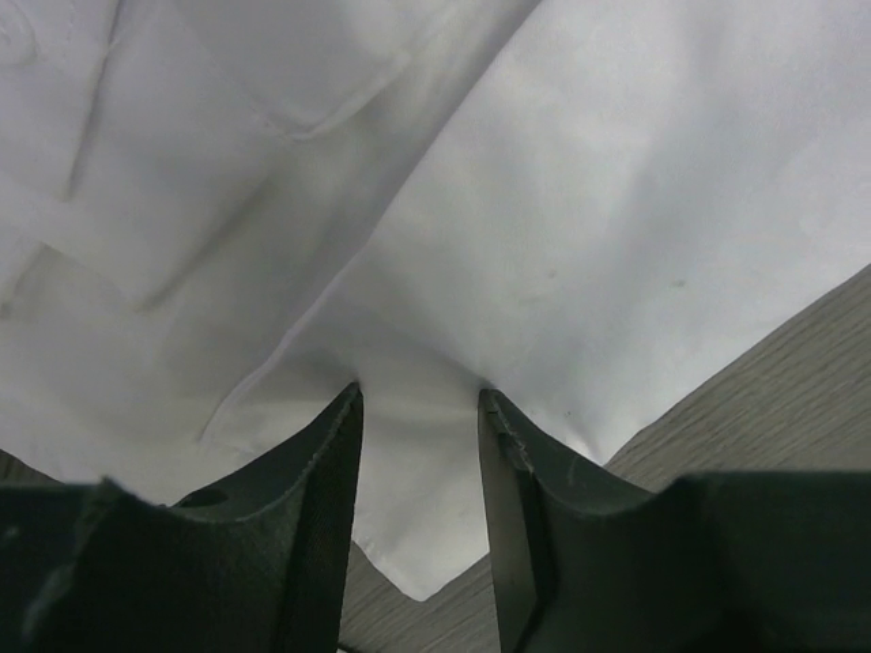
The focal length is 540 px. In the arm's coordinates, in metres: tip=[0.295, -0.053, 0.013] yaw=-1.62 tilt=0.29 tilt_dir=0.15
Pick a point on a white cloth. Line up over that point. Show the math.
White cloth: pixel (561, 203)
Going straight down, the gripper lands at: (424, 394)
Gap right in the image ≈ 0.029 m
Gap up in the image ≈ 0.058 m
Image right, in the arm's axes = (cos(yaw), sin(yaw)) = (cos(-1.62), sin(-1.62)) = (-0.049, -0.999)
Image up, in the arm's axes = (-sin(yaw), cos(yaw)) = (0.999, -0.049)
Move = gap right × image right + gap up × image up = 0.029 × (-0.049, -0.999) + 0.058 × (0.999, -0.049) = (0.057, -0.032) m
New position = tip + move = (0.295, -0.053) + (0.057, -0.032) = (0.352, -0.085) m
Length of the move = √(0.057² + (-0.032)²) = 0.065 m
Lined up before the move (within 0.02 m)? 0.065 ≥ 0.02, so no
